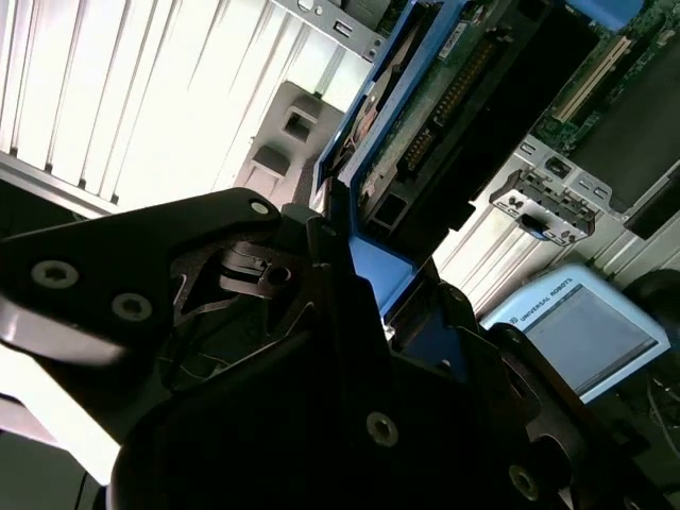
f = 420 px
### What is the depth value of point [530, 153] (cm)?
Its depth is about 29.1 cm.

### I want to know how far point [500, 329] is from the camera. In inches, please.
It's about 4.9 in away.

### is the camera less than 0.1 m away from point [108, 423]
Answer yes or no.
Yes.

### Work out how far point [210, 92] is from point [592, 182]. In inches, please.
I get 14.6 in.

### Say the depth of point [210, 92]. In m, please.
Maybe 0.446 m.

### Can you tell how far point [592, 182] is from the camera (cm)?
Approximately 30.1 cm.

